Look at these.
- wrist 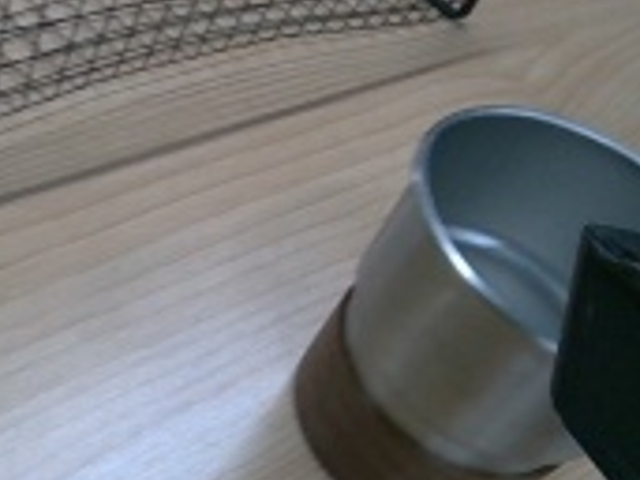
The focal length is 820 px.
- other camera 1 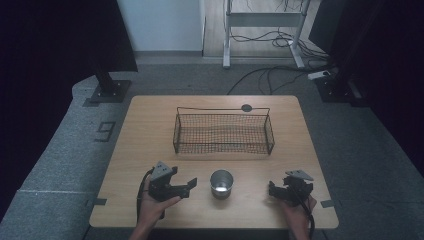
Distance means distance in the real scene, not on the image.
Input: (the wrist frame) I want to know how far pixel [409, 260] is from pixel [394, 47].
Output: Measured in 3D, the distance from pixel [409, 260] to pixel [394, 47] is 9 in.
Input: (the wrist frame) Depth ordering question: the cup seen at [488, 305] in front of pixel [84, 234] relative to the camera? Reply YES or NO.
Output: YES.
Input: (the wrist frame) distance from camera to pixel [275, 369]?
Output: From the lens, pixel [275, 369] is about 9 in away.
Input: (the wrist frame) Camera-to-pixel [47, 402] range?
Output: The distance from the camera to pixel [47, 402] is 8 in.
